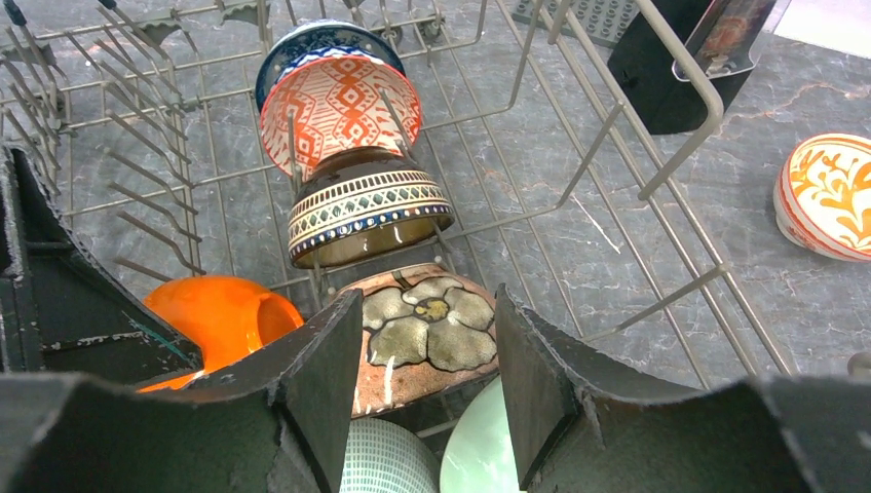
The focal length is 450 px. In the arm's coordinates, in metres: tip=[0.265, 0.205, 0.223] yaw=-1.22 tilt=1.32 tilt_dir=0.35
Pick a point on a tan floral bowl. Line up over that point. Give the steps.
Tan floral bowl: at (427, 351)
Spot straight below the gripper: (428, 341)
Error right in the image ≈ 0.000 m
Error up in the image ≈ -0.005 m
Image right, in the arm's axes = (cos(yaw), sin(yaw)) = (cos(-1.22), sin(-1.22)) = (0.344, -0.939)
Image up, in the arm's axes = (-sin(yaw), cos(yaw)) = (0.939, 0.344)
Move = error right * image right + error up * image up = 0.000 * (0.344, -0.939) + (-0.005) * (0.939, 0.344) = (-0.005, -0.002) m
Goal = tip + move = (0.265, 0.205) + (-0.005, -0.002) = (0.260, 0.203) m
Distance to move = sqrt((-0.005)^2 + (-0.002)^2) = 0.005 m
Lined up before the move (within 0.02 m)? 0.005 < 0.02, so yes
